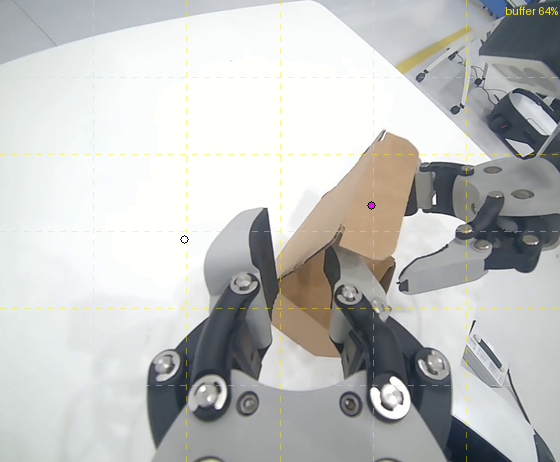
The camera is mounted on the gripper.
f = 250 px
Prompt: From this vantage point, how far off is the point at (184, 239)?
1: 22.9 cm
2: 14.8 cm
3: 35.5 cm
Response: 1: 22.9 cm

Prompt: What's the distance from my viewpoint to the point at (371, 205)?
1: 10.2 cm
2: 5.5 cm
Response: 1: 10.2 cm

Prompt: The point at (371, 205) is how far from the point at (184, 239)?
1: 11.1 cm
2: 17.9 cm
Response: 2: 17.9 cm

